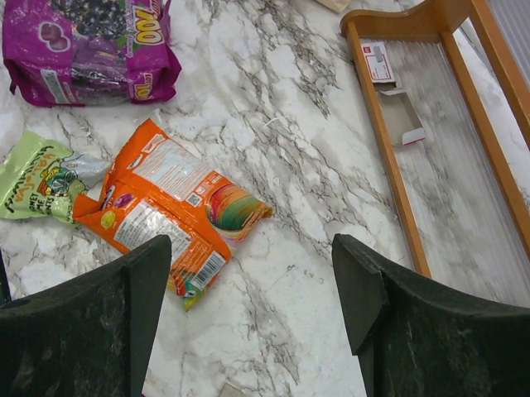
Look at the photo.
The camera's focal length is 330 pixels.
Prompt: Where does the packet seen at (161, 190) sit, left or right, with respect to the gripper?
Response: Left

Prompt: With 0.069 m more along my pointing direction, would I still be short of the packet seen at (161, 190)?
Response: Yes

